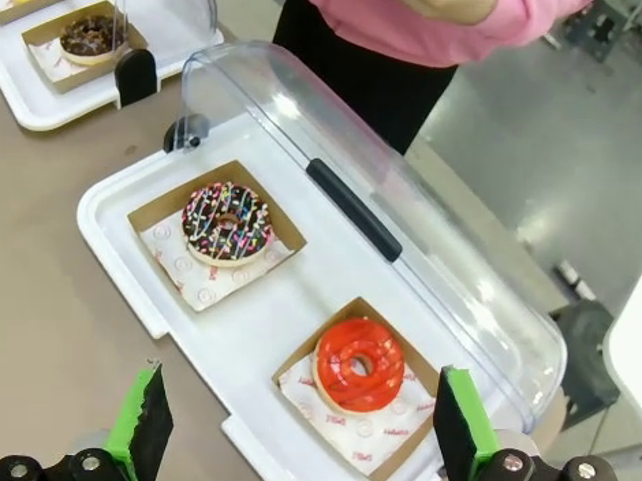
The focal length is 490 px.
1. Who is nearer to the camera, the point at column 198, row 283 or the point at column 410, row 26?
The point at column 198, row 283
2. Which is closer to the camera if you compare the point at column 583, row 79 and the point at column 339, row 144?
The point at column 339, row 144
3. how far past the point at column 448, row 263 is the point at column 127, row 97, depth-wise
21.4 centimeters
